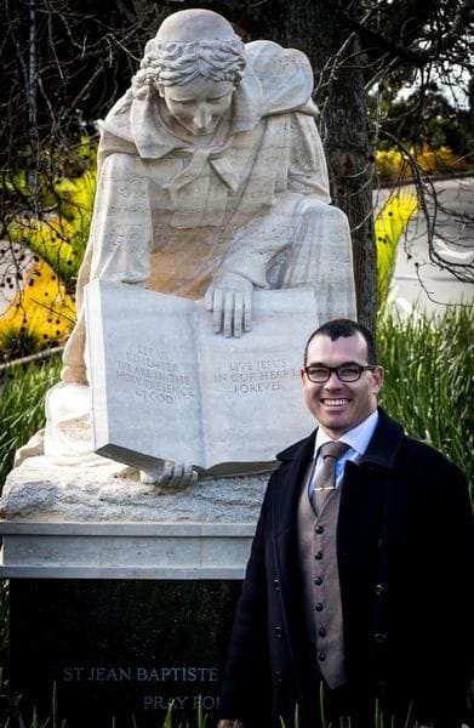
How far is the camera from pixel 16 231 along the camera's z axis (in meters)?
11.2

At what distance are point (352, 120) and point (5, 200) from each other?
2.35 meters

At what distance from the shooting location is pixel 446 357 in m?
9.51

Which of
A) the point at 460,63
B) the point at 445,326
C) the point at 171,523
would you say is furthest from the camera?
the point at 445,326

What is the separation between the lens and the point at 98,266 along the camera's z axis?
5410 millimetres

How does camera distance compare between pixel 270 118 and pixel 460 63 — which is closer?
pixel 270 118

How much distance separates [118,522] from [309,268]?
1187mm

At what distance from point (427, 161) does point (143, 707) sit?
31.7 feet

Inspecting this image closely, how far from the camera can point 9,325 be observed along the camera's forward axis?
467 inches

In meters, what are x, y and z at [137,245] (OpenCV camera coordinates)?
(-0.35, -0.41, 5.39)

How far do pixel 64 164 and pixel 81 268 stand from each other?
5.74 meters

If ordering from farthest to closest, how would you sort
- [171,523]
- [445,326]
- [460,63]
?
[445,326] > [460,63] > [171,523]

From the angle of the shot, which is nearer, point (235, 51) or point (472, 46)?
point (235, 51)

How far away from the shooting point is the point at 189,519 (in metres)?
5.01

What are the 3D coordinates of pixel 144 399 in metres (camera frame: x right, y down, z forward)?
(-0.30, 0.12, 5.03)

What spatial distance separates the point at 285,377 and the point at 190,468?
1.55 feet

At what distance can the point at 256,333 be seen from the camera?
17.3ft

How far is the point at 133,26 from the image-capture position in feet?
30.9

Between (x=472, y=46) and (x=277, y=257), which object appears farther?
(x=472, y=46)

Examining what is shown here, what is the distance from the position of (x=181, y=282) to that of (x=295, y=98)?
0.78m

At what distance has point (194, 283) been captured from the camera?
18.5ft

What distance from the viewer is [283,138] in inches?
219

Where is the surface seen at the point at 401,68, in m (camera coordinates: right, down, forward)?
(1.10, -1.97, 10.29)
